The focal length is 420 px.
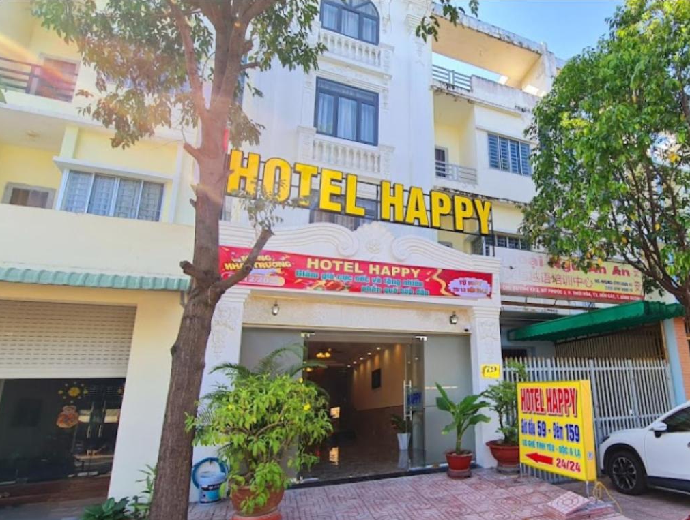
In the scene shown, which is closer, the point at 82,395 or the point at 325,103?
the point at 82,395

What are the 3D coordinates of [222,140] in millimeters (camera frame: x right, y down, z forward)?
(-1312, -1289, 4479)

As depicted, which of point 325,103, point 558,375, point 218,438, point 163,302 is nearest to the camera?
point 218,438

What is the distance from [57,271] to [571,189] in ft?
30.5

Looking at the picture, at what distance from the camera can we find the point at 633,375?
913 cm

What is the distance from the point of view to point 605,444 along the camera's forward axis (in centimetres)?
722

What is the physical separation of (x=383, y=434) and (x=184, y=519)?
8.55m

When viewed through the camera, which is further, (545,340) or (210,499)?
(545,340)

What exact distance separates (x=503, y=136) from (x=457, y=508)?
10.6m

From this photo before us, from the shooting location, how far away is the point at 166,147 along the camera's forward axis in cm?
921

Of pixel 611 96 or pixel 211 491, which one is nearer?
pixel 211 491

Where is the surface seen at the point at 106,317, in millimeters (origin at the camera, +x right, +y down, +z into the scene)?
(-4060, 974, 7086)

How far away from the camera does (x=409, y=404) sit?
8860 millimetres

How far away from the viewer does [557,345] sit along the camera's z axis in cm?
1215

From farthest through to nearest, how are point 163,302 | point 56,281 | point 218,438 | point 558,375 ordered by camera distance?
1. point 558,375
2. point 163,302
3. point 56,281
4. point 218,438

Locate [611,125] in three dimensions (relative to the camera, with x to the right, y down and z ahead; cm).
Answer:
(438, -223, 688)

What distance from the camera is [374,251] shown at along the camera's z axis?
8.10 m

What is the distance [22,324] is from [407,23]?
12.1 metres

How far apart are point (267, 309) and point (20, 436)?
5.12 metres

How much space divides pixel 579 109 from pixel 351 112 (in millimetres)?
5277

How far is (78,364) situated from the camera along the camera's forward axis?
6815 millimetres

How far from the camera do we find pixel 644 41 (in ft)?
24.0

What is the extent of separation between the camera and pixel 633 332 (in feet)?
36.6
